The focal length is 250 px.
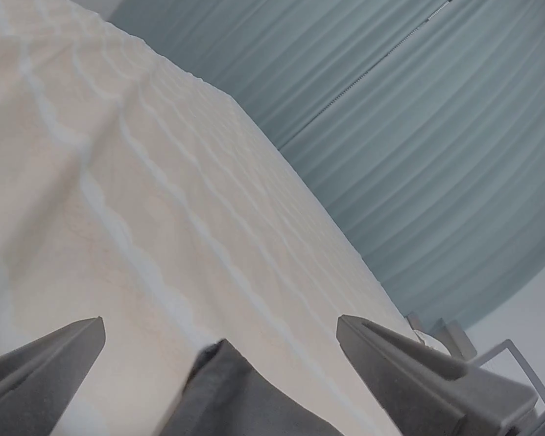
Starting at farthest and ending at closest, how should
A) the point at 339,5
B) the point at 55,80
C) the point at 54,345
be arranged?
the point at 339,5 → the point at 55,80 → the point at 54,345

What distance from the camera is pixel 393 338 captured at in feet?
0.260

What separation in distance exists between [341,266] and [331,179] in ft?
2.882

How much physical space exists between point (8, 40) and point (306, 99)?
1382 mm

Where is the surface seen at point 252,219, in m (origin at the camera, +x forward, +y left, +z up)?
(0.315, 0.024, -0.003)

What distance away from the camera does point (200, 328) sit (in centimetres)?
14.1

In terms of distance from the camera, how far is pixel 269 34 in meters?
1.263

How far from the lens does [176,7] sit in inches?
50.19

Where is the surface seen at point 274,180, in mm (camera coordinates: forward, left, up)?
(603, -6, 88)

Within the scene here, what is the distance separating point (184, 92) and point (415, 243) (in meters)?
1.461

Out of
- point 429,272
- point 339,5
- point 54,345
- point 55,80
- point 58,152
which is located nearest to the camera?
point 54,345

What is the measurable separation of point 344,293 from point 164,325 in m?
0.414

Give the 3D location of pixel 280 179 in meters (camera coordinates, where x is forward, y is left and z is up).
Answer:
(0.672, -0.022, 0.100)

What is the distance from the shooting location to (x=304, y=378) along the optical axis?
7.77 inches

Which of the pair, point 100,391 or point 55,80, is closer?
point 100,391

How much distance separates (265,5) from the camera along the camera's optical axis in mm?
1219

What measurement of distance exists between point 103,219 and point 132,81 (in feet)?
0.807

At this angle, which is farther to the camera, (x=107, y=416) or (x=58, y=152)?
(x=58, y=152)

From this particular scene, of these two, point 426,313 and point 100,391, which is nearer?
point 100,391

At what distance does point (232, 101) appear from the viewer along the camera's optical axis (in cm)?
102.9

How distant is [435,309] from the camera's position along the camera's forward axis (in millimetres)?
1550

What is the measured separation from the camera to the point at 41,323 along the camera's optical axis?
0.068m

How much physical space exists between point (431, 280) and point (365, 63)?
4.302 feet
